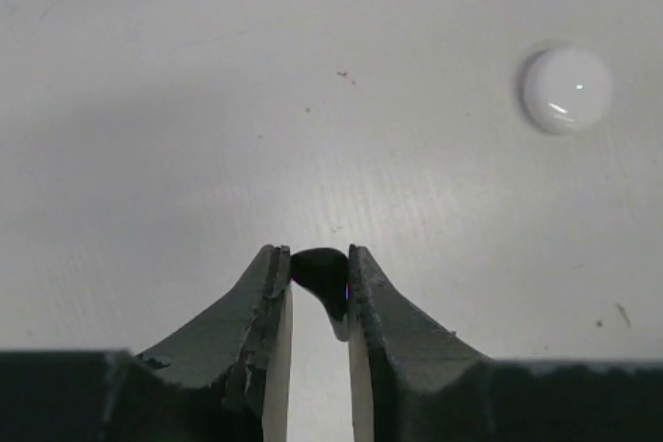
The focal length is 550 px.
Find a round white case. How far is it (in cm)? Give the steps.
Position in the image: (569, 87)
Opposite edges: (521, 90), (613, 90)
Size in the image = 613 - 521 = 92 px
Real size ~ 5.0 cm
Depth = focal length * real size / size in the image = 550 * 5.0 / 92 = 29.9 cm
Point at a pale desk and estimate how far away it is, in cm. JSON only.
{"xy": [152, 59], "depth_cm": 29.0}
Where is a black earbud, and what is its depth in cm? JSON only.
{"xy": [320, 265], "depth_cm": 14.3}
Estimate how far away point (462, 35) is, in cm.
31.2
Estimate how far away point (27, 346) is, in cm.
28.0
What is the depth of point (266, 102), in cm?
29.8
